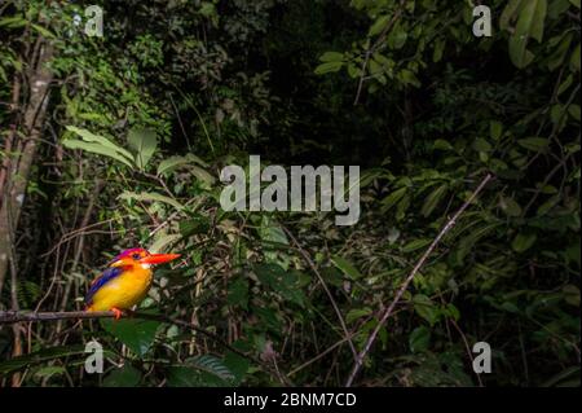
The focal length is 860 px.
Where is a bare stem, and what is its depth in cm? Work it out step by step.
Position in the image: (410, 277)
Endpoints: (345, 386), (488, 174)
Apparent span = √((488 - 345)² + (386 - 174)²) = 256 px
True span ≈ 31.1 cm
Depth = focal length × true span / apparent span = 860 × 31.1 / 256 = 104.5 cm
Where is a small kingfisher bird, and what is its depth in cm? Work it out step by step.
Position in the image: (124, 281)
Endpoints: (86, 310), (179, 254)
Apparent span = √((179 - 86)² + (310 - 254)²) = 109 px
True span ≈ 13.4 cm
Depth = focal length × true span / apparent span = 860 × 13.4 / 109 = 105.7 cm
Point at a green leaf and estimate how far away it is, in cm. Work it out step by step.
Position in the image: (96, 150)
Endpoints: (65, 140), (131, 161)
Apparent span = √((131 - 65)² + (161 - 140)²) = 69 px
True span ≈ 8.7 cm
Depth = focal length × true span / apparent span = 860 × 8.7 / 69 = 108.4 cm
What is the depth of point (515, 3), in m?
1.134
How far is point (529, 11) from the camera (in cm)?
108.2
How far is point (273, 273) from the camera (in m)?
1.121
